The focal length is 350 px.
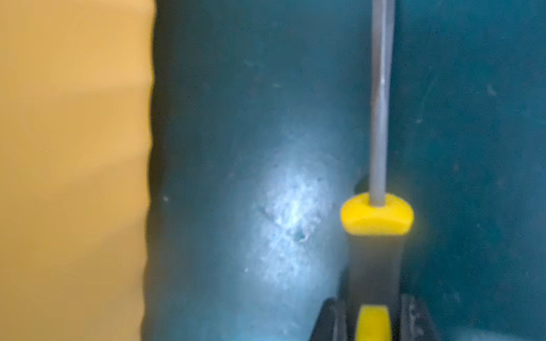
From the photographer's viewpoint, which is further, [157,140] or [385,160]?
[157,140]

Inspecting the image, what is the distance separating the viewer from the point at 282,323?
11.1cm

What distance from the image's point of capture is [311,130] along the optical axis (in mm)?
91

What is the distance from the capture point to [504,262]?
85 mm

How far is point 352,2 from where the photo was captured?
78 millimetres

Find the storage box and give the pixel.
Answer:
(1, 86)

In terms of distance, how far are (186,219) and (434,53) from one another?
81 mm

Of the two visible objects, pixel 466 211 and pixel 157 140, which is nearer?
pixel 466 211

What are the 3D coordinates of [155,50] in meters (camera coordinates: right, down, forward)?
(-0.029, -0.029, 0.098)

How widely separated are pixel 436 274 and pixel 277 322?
0.159 feet

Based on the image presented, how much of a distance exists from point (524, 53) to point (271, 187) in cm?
7.1

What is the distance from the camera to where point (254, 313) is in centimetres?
11.3

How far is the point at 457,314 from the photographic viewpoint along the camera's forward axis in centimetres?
9.3

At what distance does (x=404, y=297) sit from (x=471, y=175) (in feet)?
0.110

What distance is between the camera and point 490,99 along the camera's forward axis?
0.075 m

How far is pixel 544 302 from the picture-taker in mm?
84

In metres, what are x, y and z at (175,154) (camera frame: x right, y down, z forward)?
(-0.025, -0.005, 0.106)
